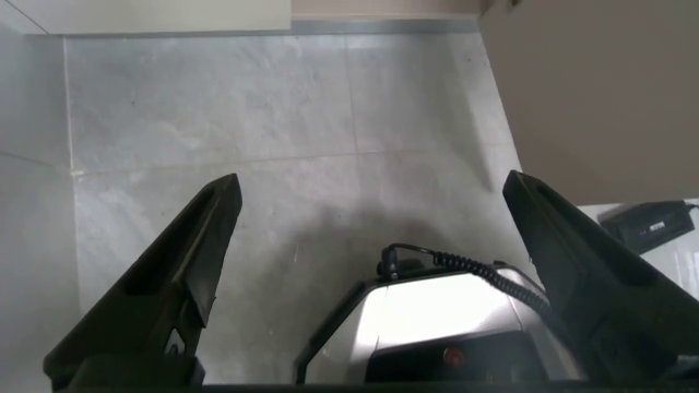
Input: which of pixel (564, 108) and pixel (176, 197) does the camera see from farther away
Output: pixel (176, 197)
